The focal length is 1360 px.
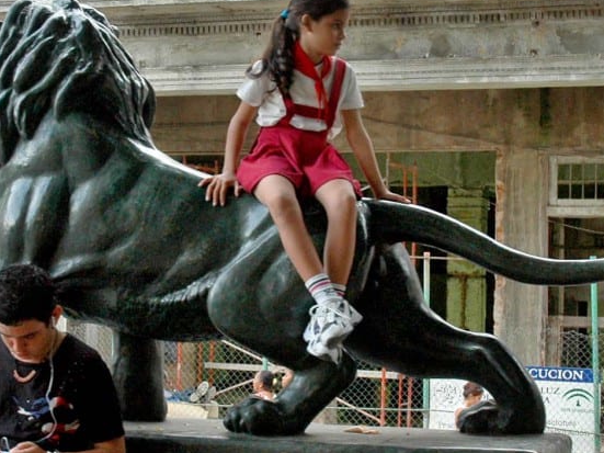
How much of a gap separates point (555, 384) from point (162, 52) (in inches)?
184

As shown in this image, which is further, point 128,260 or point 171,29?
point 171,29

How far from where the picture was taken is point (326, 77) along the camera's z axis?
4036mm

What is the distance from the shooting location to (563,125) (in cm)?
1220

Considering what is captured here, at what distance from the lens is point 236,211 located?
408 centimetres

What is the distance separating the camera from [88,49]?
4330 millimetres

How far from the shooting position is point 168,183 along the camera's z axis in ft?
13.7

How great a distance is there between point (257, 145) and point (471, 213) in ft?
28.8

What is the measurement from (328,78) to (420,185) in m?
8.80

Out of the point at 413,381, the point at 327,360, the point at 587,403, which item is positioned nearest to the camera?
the point at 327,360

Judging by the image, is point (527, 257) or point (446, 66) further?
point (446, 66)

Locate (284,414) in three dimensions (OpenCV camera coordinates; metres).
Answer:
(-0.05, 0.54, 3.94)

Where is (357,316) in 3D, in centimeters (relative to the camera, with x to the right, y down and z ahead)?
(16, 25, 379)

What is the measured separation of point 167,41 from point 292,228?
8.54 m

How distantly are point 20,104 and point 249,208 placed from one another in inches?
32.9

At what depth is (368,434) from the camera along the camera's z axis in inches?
162

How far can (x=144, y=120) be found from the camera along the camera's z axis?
4.55 m

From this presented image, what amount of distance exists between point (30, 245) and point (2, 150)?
13.8 inches

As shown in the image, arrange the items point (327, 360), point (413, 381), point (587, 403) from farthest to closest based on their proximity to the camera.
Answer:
point (413, 381)
point (587, 403)
point (327, 360)

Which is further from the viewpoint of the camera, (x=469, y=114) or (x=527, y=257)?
(x=469, y=114)

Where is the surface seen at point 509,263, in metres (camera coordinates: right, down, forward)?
(0.60, 0.11, 3.94)

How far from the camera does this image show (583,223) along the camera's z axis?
39.6 ft

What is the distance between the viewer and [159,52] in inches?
475
